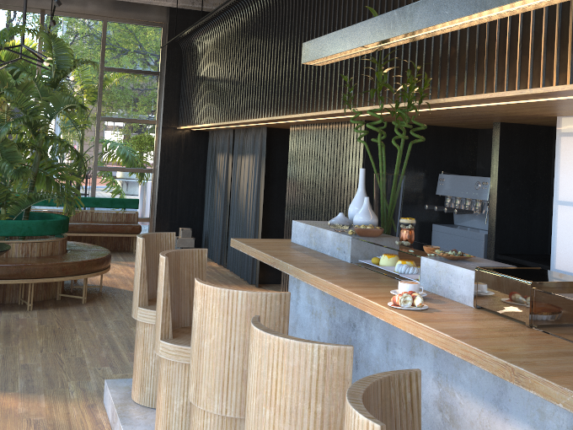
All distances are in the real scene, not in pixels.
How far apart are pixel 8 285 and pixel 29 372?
99.0 inches

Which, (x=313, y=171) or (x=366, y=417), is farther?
(x=313, y=171)

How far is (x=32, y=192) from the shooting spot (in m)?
8.51

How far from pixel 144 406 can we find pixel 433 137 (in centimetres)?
383

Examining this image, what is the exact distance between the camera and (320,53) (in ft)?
16.1

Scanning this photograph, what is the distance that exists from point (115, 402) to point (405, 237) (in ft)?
6.48

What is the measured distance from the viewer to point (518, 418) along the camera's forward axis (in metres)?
2.91

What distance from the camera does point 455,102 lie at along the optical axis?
4.45m

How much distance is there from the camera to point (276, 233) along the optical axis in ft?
32.3

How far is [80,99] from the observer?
39.5 feet

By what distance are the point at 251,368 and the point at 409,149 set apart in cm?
261

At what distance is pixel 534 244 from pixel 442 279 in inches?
121

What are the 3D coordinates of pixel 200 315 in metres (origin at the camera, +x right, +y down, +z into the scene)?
(-0.34, 0.39, 3.03)

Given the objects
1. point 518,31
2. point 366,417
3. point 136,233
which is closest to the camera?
point 366,417

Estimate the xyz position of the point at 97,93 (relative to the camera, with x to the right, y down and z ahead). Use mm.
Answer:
(-3089, -1986, 12120)

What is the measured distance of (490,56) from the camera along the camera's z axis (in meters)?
4.12

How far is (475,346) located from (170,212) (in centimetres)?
1030

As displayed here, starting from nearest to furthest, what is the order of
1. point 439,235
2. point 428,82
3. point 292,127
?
1. point 428,82
2. point 439,235
3. point 292,127

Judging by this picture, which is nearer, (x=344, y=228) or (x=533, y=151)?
(x=344, y=228)

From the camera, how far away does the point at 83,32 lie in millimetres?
11946

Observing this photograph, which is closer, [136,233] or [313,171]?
[313,171]

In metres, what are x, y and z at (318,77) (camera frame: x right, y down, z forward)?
(0.28, -1.23, 6.57)

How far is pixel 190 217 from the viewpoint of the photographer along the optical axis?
1259 centimetres
